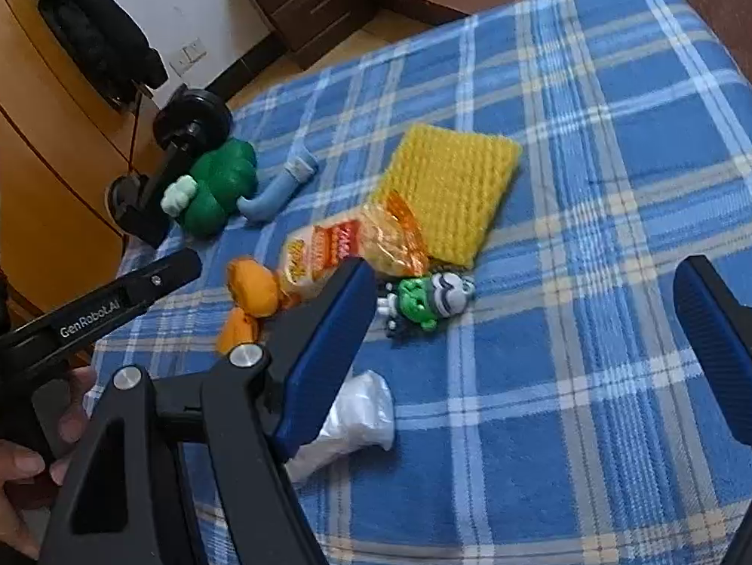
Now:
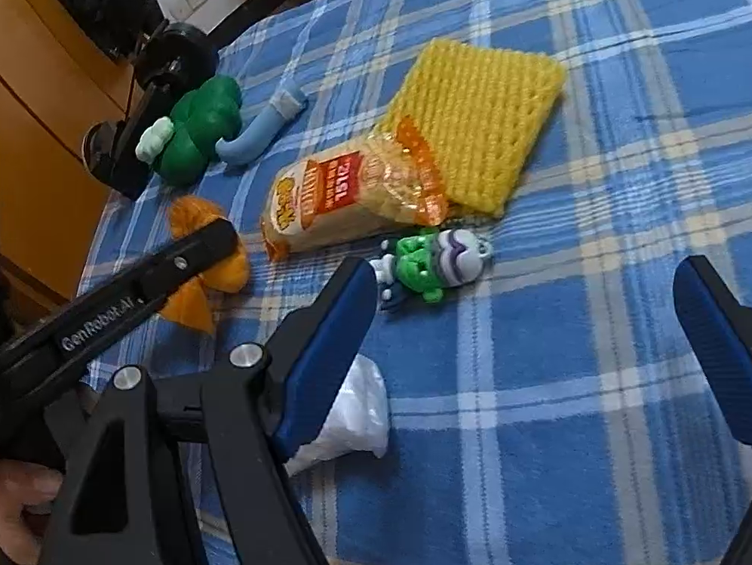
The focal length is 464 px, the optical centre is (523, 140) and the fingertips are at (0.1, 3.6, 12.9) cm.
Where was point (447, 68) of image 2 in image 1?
[425, 149]
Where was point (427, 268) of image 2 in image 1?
[424, 303]
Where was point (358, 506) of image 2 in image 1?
[369, 493]
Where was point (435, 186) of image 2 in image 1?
[418, 246]
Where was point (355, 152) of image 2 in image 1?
[354, 219]
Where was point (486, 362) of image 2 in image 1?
[470, 375]
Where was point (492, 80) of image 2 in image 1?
[461, 159]
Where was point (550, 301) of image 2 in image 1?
[519, 327]
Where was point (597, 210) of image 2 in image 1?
[556, 256]
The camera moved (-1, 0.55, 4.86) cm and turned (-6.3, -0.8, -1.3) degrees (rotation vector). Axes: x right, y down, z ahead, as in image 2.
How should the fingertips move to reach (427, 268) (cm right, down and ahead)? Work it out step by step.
In image 1: (424, 303)
Lens distortion: too large to triangulate
Depth by eye ≈ 15.6 cm
Right of the camera ≈ -3.3 cm
Down from the camera ≈ 4.5 cm
Offset = (right, down, depth) − fingertips = (-3.3, 4.5, 15.6) − (0.1, 3.6, 12.9) = (-3.4, 0.9, 2.7) cm
Between the fingers? no
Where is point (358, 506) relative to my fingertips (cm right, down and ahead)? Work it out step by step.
In image 1: (369, 493)
Lens distortion: significant, but it mostly cancels in the depth
Corrected for the turn = (369, 493) rotated by (6.3, 0.8, 1.3) degrees = (380, 414)
Disparity in y = 414 − 506 = -92 px
Pixels from centre = 414 − 140 = 274 px
Depth = (focal length × move down − pixels from centre × move ahead) ÷ disparity = (464 × 0.55 − 274 × 4.86) ÷ (-92) = (255.2 − 1331.64) ÷ (-92) = -1076.44 ÷ (-92) = 11.7 cm
Right of the camera ≈ -5.8 cm
Down from the camera ≈ 12.8 cm
Offset = (right, down, depth) − fingertips = (-5.8, 12.8, 11.7) − (0.1, 3.6, 12.9) = (-5.9, 9.2, -1.2) cm
Between the fingers? no
